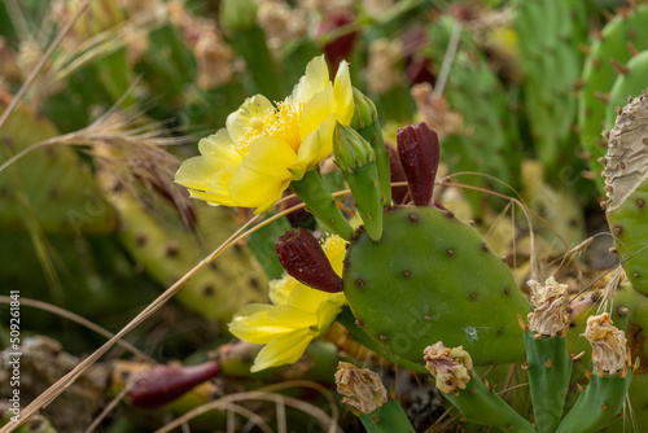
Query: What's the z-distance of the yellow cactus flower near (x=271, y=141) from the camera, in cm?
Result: 37.7 cm
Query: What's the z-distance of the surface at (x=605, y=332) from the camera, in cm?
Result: 36.6 cm
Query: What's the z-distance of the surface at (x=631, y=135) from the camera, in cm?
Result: 41.4 cm
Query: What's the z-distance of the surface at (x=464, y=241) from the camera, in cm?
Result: 40.4 cm
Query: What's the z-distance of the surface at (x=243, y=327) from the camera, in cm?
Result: 41.6 cm
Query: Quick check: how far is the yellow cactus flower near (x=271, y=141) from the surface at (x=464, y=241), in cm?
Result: 7.6 cm
